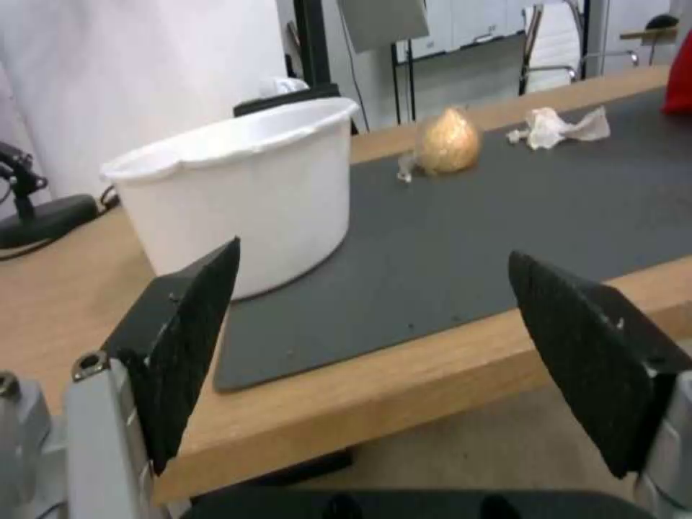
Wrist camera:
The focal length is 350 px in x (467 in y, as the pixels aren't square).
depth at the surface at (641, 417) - 3 inches
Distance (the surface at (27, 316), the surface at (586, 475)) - 51 inches
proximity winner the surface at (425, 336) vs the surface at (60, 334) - the surface at (425, 336)
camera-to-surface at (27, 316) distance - 13 inches
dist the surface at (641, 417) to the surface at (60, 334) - 15 inches
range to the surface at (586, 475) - 40 inches
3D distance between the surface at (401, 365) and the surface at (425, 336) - 1 inch
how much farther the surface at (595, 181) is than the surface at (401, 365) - 6 inches
